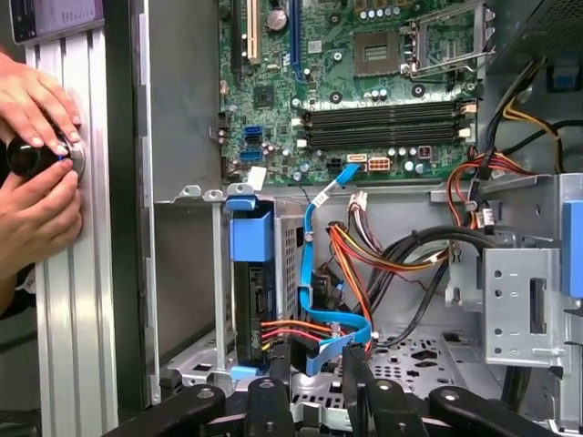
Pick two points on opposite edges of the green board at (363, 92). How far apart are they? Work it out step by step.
Actual span ≈ 24.0 cm
Opposite edges: (221, 92), (472, 92)
Apparent span = 472 − 221 = 251 px
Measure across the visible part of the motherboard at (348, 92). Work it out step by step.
Actual span ≈ 24.7 cm
Opposite edges: (220, 92), (478, 92)
Apparent span = 478 − 220 = 258 px
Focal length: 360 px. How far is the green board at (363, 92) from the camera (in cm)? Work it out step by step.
Depth = focal length × actual span / apparent span = 360 × 24.0 / 251 = 34.4 cm
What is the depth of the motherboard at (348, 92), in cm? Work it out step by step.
Depth = focal length × actual span / apparent span = 360 × 24.7 / 258 = 34.5 cm
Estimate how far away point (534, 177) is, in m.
0.19
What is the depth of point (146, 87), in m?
0.23
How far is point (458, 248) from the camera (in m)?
0.29
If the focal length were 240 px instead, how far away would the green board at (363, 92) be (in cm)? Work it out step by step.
Depth = focal length × actual span / apparent span = 240 × 24.0 / 251 = 22.9 cm
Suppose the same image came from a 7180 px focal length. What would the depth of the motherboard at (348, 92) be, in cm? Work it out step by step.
Depth = focal length × actual span / apparent span = 7180 × 24.7 / 258 = 687.4 cm
